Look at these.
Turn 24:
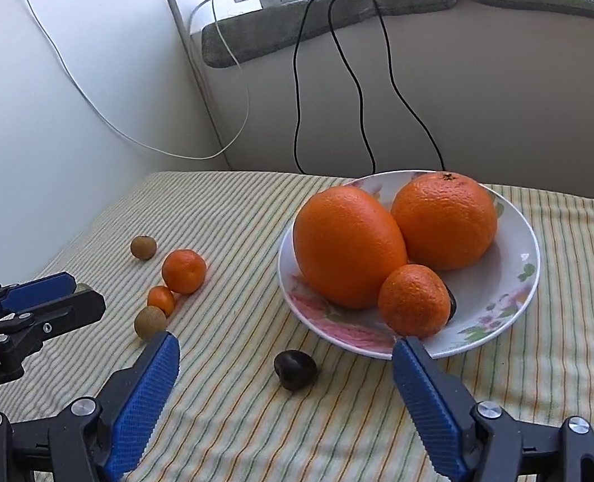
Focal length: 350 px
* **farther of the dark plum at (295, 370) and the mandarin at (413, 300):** dark plum
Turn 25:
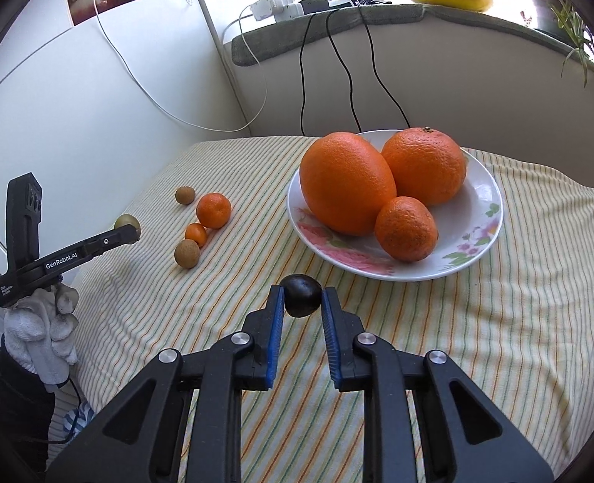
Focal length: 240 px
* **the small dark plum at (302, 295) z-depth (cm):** 12.0
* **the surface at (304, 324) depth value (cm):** 14.7
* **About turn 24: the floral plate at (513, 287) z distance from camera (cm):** 17.3
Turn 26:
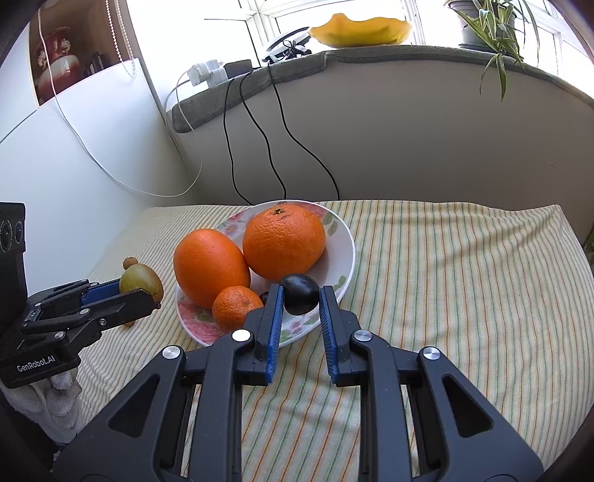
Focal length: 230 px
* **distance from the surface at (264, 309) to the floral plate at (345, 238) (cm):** 11.9
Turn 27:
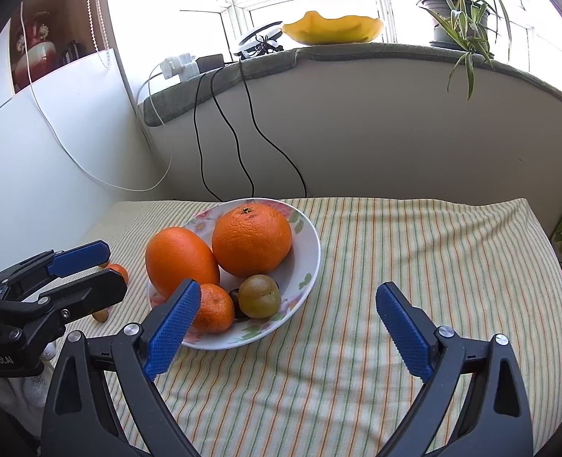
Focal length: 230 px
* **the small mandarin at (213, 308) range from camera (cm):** 14.8
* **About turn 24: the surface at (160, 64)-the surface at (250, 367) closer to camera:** surface at (250, 367)
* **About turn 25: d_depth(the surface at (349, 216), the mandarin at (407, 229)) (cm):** 3.1
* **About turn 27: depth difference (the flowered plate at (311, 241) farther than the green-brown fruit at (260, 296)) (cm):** 4.8
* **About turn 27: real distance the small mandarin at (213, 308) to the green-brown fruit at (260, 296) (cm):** 3.4
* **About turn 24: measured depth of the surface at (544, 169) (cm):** 38.1
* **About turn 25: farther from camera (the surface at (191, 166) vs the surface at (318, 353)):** surface at (191, 166)
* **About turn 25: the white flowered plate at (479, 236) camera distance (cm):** 12.1
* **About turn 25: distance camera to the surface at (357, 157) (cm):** 13.5
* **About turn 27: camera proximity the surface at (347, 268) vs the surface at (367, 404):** surface at (367, 404)
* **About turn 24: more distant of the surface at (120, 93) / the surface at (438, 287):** surface at (120, 93)
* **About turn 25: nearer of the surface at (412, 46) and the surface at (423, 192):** surface at (423, 192)
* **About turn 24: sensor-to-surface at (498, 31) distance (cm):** 30.3
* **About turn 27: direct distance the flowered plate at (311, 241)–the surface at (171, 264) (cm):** 12.2
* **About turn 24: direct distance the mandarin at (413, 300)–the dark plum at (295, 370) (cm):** 7.6
